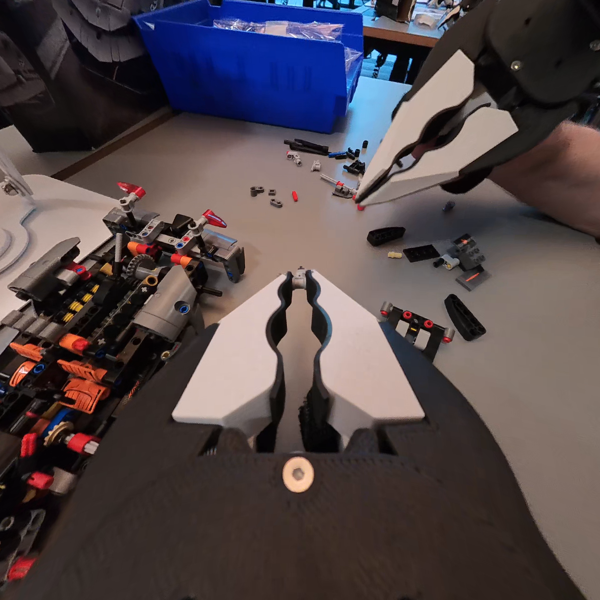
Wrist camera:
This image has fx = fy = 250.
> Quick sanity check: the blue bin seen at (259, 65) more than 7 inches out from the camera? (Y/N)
Y
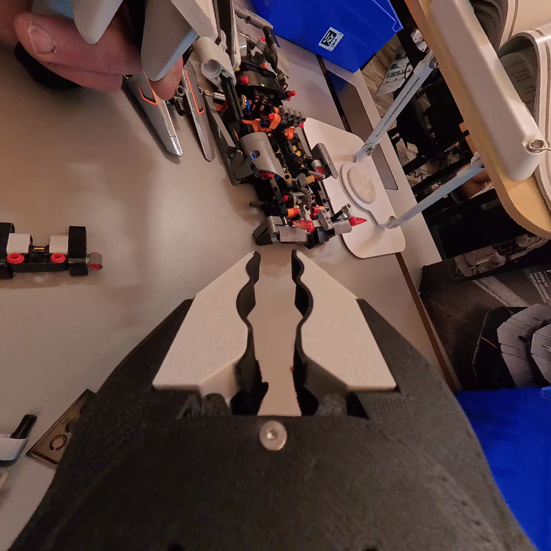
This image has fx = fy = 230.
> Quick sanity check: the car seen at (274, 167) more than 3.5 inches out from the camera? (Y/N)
Y
